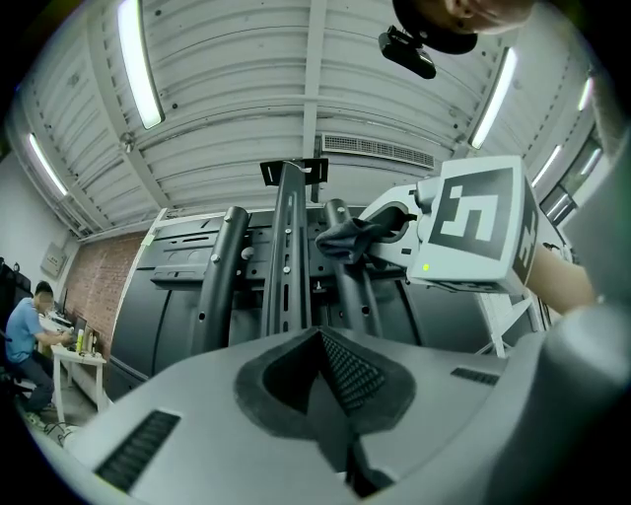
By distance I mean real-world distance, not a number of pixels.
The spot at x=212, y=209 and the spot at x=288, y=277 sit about 2.005 m from each other.
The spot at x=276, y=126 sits 1.118 m from the camera.
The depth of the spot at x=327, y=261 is 0.263 m.
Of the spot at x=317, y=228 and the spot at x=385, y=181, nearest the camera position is the spot at x=317, y=228.
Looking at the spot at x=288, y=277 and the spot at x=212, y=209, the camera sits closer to the spot at x=288, y=277.
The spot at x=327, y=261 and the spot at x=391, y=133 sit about 1.702 m from each other.
